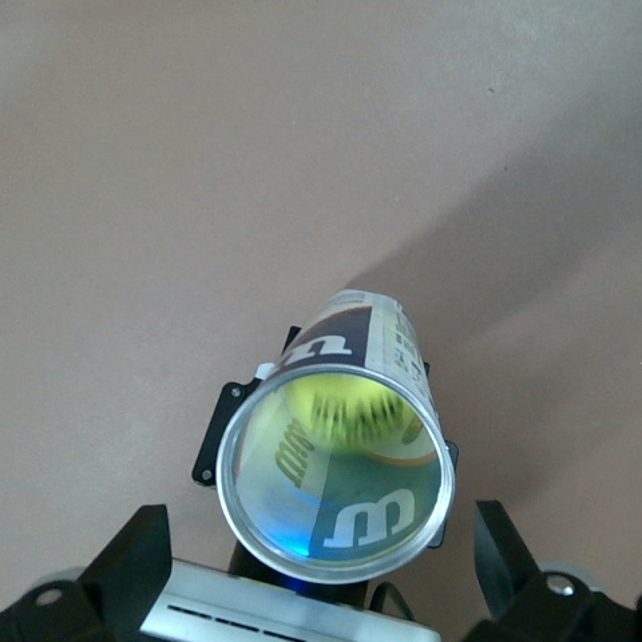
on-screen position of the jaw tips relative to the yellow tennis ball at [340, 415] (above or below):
Below.
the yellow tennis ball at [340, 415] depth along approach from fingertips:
0.059 m.
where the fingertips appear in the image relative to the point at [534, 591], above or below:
Above.
